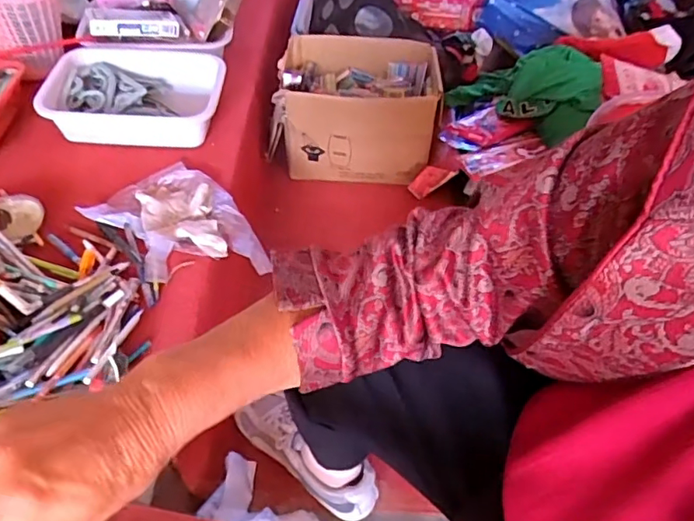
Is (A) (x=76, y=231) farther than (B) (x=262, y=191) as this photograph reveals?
No

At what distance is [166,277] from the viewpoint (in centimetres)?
74.7

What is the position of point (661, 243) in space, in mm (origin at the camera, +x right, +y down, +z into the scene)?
(105, -6, 182)

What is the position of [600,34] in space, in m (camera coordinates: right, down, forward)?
(0.629, -0.561, 1.352)

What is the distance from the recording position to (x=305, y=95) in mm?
984

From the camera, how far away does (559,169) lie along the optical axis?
0.882ft

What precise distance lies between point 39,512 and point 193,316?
49.8cm

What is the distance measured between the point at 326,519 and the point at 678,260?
0.654 m

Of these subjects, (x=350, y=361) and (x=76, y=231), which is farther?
(x=76, y=231)

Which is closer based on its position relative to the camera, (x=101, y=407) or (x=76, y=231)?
(x=101, y=407)

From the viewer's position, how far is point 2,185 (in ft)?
2.941

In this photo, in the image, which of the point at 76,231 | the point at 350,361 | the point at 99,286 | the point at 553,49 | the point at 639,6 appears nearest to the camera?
the point at 350,361

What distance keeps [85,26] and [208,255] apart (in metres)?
0.544

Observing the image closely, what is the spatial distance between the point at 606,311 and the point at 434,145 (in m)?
0.971

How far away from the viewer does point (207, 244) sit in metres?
0.785

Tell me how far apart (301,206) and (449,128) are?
1.145 ft

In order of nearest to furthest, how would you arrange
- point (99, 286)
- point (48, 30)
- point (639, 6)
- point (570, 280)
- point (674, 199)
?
1. point (674, 199)
2. point (570, 280)
3. point (99, 286)
4. point (48, 30)
5. point (639, 6)

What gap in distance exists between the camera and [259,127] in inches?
42.74

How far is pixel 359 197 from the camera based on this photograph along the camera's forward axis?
1.174m

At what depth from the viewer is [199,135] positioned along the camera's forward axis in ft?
2.981

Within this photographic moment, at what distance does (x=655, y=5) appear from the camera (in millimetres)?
1413

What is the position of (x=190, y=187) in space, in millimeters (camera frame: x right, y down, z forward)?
(-252, -117, 861)

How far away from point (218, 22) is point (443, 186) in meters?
0.538
